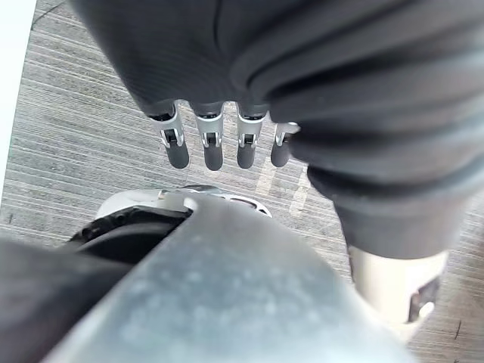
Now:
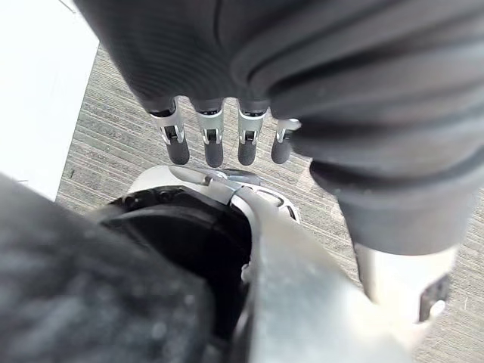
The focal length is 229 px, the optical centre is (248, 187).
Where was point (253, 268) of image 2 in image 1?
moved
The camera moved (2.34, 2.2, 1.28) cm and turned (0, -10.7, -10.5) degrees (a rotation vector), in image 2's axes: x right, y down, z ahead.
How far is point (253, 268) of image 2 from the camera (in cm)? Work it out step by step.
Match in image 1: it moved, so can't triangulate
Estimated depth: about 7.7 cm
